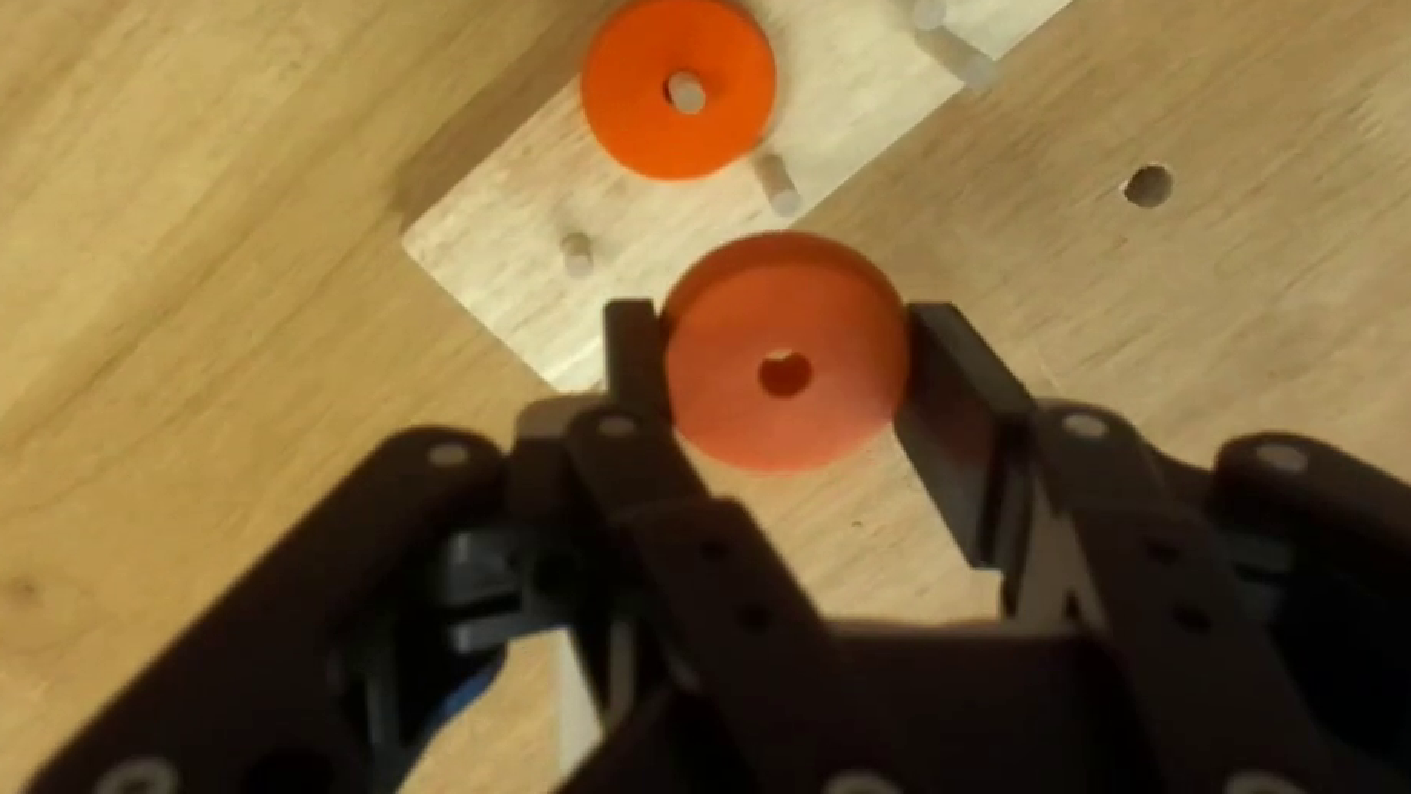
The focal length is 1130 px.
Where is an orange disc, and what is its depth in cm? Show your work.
Location: (785, 310)
Edge pixels: (780, 232), (794, 471)
Span in pixels = sqrt((794 - 780)^2 + (471 - 232)^2) = 239 px
Actual span ≈ 3.5 cm
Depth = focal length * actual span / span in pixels = 1130 * 3.5 / 239 = 16.5 cm
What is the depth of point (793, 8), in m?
0.215
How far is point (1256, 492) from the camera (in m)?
0.115
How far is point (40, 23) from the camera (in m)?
0.228
